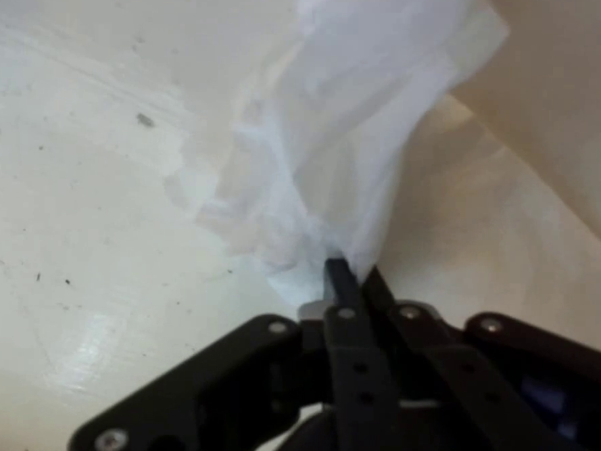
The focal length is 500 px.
Determine the distance from the paper towel at column 342, row 136 to pixel column 155, row 232. A rough figure will do. Reply in plain English. Best guess: 7 cm.
Guess how far the paper towel at column 342, row 136 is from the lens. A rough figure will do. Reply in plain English. Somewhere near 16 cm.
depth from camera for pixel column 155, row 232
A rough figure will do. Reply in plain English. The depth is 18 cm.
